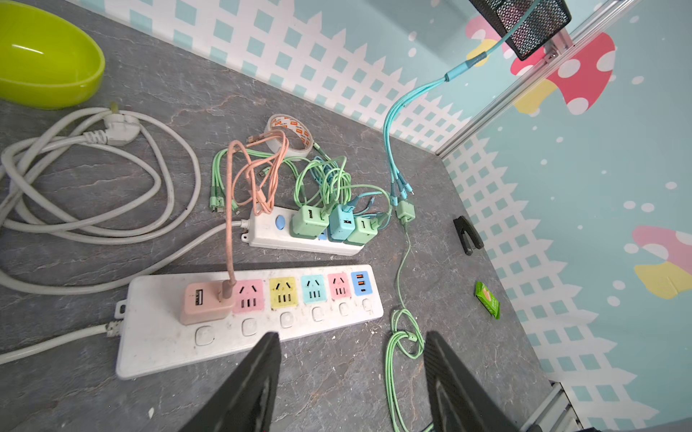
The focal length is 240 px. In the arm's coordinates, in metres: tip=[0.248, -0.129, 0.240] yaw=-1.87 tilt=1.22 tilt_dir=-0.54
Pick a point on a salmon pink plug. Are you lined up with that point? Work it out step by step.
Salmon pink plug: pixel (204, 301)
Where the gripper would land if it went straight down: (222, 390)
Error right in the image ≈ -0.046 m
Error up in the image ≈ 0.052 m
Image right, in the arm's axes = (cos(yaw), sin(yaw)) = (cos(-1.87), sin(-1.87)) = (-0.295, -0.956)
Image up, in the arm's axes = (-sin(yaw), cos(yaw)) = (0.956, -0.295)
Move = error right × image right + error up × image up = -0.046 × (-0.295, -0.956) + 0.052 × (0.956, -0.295) = (0.063, 0.029) m
Target = tip + move = (0.248, -0.129) + (0.063, 0.029) = (0.311, -0.100) m
Distance to move = √(0.063² + 0.029²) = 0.069 m
Lined up (within 0.02 m)? 0.069 ≥ 0.02, so no
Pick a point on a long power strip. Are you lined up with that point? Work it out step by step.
Long power strip: pixel (160, 347)
Where the gripper would land if it went straight down: (222, 390)
Error right in the image ≈ -0.065 m
Error up in the image ≈ 0.024 m
Image right, in the arm's axes = (cos(yaw), sin(yaw)) = (cos(-1.87), sin(-1.87)) = (-0.295, -0.956)
Image up, in the arm's axes = (-sin(yaw), cos(yaw)) = (0.956, -0.295)
Move = error right × image right + error up × image up = -0.065 × (-0.295, -0.956) + 0.024 × (0.956, -0.295) = (0.042, 0.055) m
Target = tip + move = (0.248, -0.129) + (0.042, 0.055) = (0.290, -0.074) m
Distance to move = √(0.042² + 0.055²) = 0.069 m
Lined up (within 0.02 m)? 0.069 ≥ 0.02, so no
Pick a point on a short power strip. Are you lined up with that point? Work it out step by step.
Short power strip: pixel (261, 228)
Where the gripper would land if it went straight down: (222, 390)
Error right in the image ≈ -0.008 m, ignoring height (the point only appears right of the landing spot because of the viewpoint)
Error up in the image ≈ 0.164 m
Image right, in the arm's axes = (cos(yaw), sin(yaw)) = (cos(-1.87), sin(-1.87)) = (-0.295, -0.956)
Image up, in the arm's axes = (-sin(yaw), cos(yaw)) = (0.956, -0.295)
Move = error right × image right + error up × image up = -0.008 × (-0.295, -0.956) + 0.164 × (0.956, -0.295) = (0.159, -0.041) m
Target = tip + move = (0.248, -0.129) + (0.159, -0.041) = (0.407, -0.170) m
Distance to move = √(0.159² + (-0.041)²) = 0.164 m
Lined up (within 0.02 m)? 0.164 ≥ 0.02, so no
